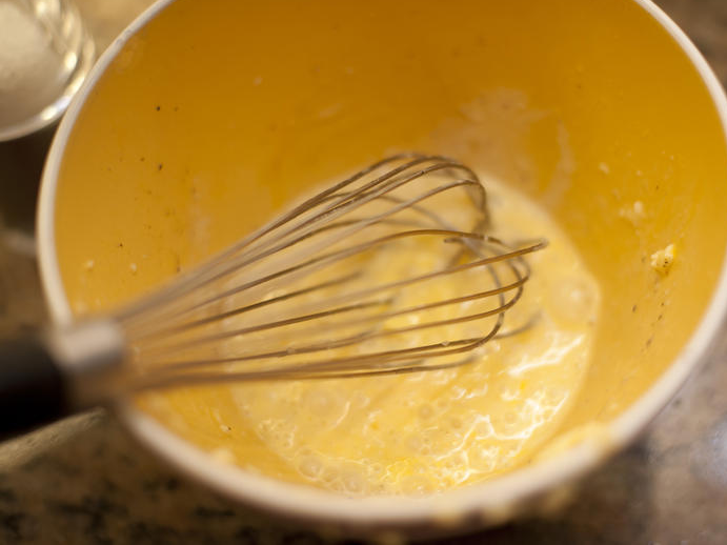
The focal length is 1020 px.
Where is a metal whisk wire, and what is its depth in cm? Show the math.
Pixel: (334, 287)
Edges: (132, 350), (539, 240)
Apparent span = √((539 - 132)² + (350 - 240)²) = 422 px
Physical span ≈ 12.5 cm
Depth = focal length × physical span / apparent span = 1020 × 12.5 / 422 = 30.2 cm
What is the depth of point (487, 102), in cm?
31.9
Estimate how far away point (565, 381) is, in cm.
29.3
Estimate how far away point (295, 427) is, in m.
0.287
